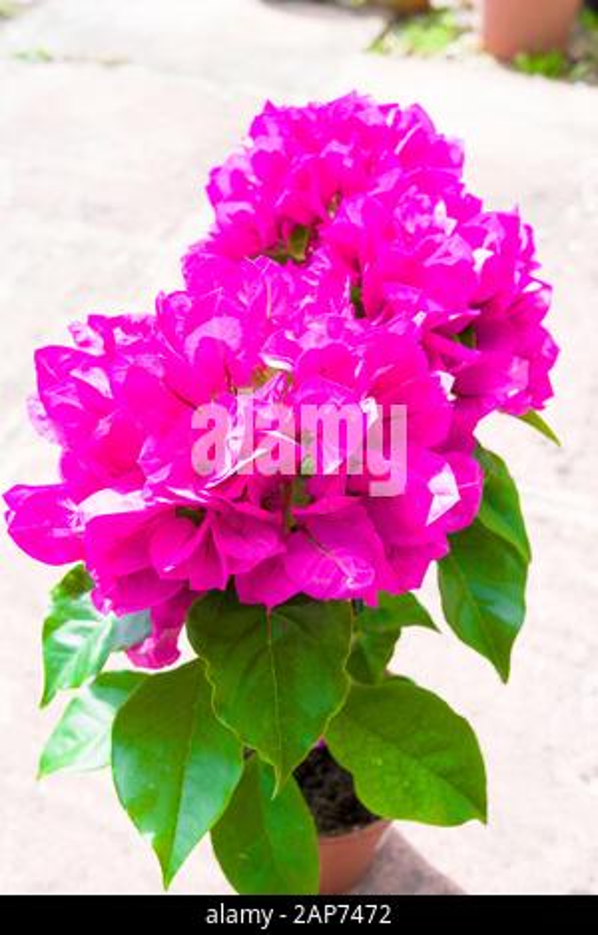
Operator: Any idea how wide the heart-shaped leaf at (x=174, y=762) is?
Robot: around 5.5 centimetres
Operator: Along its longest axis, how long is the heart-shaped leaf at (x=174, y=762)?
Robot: around 9.1 centimetres
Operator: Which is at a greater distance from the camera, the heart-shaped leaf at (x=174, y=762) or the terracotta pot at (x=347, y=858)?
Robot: the terracotta pot
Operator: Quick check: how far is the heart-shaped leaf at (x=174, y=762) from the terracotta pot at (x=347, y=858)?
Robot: around 23.3 centimetres
